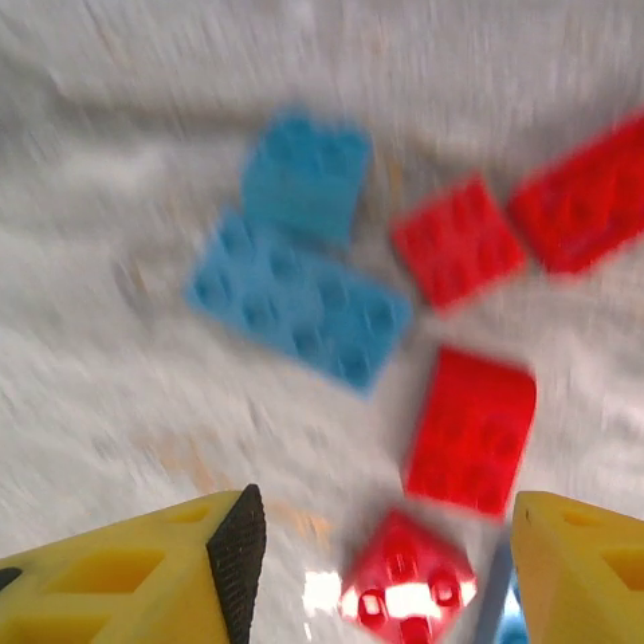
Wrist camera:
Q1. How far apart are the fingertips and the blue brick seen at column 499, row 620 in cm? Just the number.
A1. 10.2

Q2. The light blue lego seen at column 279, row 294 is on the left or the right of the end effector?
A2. left

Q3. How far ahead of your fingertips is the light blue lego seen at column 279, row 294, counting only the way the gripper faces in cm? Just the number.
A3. 7.5

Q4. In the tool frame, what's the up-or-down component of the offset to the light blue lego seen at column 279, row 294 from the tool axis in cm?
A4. 1.2 up

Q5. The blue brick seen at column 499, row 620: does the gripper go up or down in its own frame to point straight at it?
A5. down

